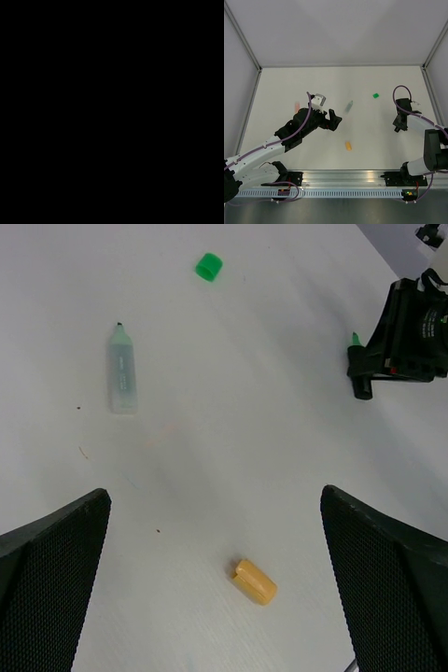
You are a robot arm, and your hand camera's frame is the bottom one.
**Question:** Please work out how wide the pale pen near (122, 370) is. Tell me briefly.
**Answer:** The pale pen near (122, 370): about 2.8 cm.

